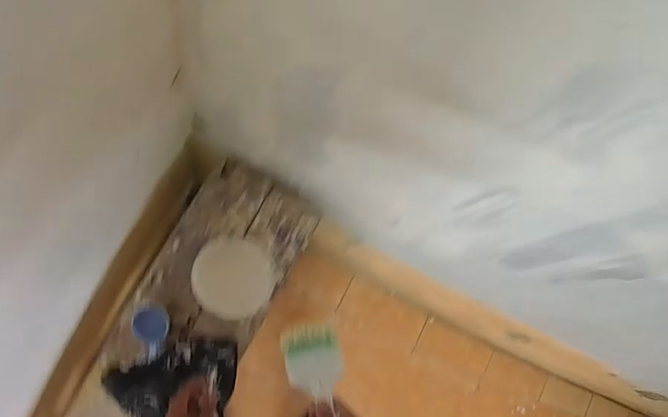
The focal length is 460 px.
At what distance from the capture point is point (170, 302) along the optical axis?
0.887 m

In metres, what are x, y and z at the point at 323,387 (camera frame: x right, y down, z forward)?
(-0.012, 0.225, 0.544)

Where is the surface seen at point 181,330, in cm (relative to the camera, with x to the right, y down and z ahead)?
(-30.4, 25.2, 87.1)

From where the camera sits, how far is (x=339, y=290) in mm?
1466

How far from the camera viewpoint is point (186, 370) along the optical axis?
0.835 meters

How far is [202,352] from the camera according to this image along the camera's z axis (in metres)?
0.855

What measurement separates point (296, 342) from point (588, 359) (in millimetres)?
1052

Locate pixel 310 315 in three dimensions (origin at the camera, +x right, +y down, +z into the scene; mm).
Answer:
(-71, 340, 1426)

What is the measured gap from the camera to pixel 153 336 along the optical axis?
0.841 m

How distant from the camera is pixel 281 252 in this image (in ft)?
3.190

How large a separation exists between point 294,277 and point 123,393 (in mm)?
727

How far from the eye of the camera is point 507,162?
1.807ft

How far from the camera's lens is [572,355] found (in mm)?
1225

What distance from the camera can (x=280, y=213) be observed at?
3.187 ft

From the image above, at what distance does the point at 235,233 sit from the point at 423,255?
412mm
